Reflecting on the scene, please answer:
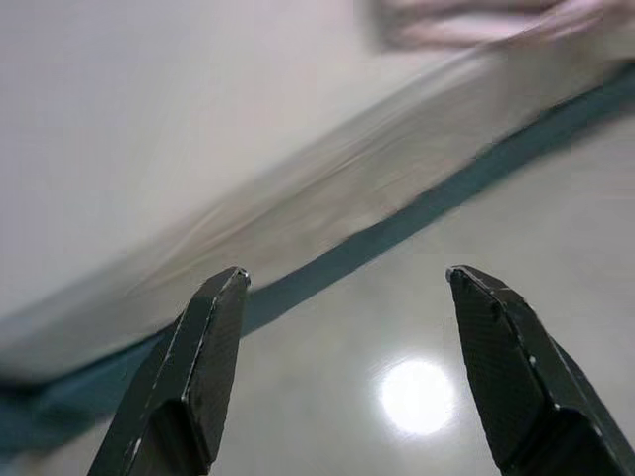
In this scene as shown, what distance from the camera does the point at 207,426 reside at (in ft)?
0.25

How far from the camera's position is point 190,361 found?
2.86 inches

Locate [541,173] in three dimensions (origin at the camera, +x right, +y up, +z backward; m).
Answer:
(0.522, 0.152, -0.947)

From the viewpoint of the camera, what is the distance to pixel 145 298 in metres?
0.52

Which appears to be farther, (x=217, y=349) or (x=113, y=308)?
(x=113, y=308)

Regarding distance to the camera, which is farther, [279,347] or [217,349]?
[279,347]

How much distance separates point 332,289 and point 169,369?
31.73 inches

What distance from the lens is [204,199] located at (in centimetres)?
51.5

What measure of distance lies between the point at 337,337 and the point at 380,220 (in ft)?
0.90

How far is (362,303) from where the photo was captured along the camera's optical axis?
2.828 ft

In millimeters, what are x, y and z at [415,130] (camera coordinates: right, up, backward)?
(137, 155, -582)

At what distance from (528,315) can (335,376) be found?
77.7 cm

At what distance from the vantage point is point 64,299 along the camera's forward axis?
47.8 cm

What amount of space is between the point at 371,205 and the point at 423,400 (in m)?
0.40

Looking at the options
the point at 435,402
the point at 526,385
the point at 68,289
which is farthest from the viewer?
the point at 435,402

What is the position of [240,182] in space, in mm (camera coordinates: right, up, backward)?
(-104, 71, -528)

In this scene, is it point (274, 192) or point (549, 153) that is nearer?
point (274, 192)

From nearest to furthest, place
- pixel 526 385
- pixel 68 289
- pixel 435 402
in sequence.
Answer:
1. pixel 526 385
2. pixel 68 289
3. pixel 435 402

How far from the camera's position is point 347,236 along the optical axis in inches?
27.74

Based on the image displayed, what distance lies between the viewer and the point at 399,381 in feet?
2.62

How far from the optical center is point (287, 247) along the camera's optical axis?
0.61 metres

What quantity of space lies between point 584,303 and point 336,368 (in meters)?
0.53

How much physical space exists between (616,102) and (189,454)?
110.0cm
